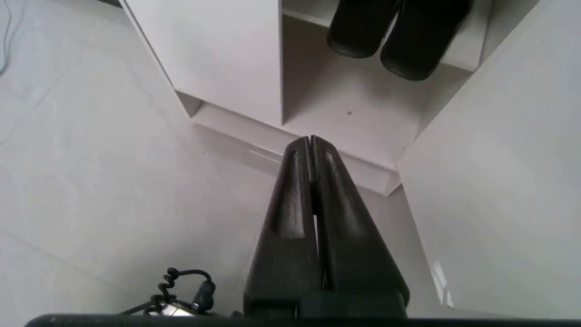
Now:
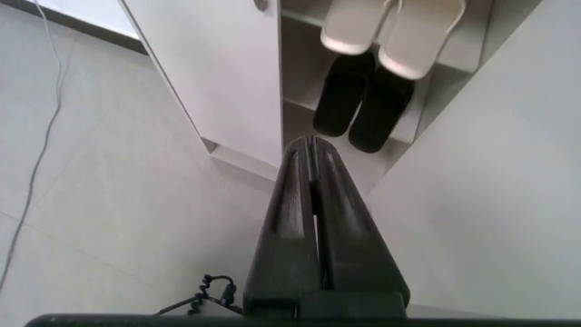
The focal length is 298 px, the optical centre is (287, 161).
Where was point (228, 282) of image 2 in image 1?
[204, 278]
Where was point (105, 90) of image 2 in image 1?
[66, 47]
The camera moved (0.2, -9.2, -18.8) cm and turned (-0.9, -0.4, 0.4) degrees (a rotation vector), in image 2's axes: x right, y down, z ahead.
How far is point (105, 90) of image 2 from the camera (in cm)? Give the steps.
In image 1: (66, 47)
Lens distortion: small
Without the rotation = (66, 47) rotated by (0.9, 0.4, -0.4) degrees = (67, 44)
Shift in y = 44 − 90 = -46 px
Pixels from centre = 44 − 161 = -117 px
Depth = (focal length × move down − pixels from centre × move ahead) / shift = (298 × (-9.2) − (-117) × (-18.8)) / (-46) = (-2741.6 − 2199.6) / (-46) = -4941.2 / (-46) = 107.4 cm
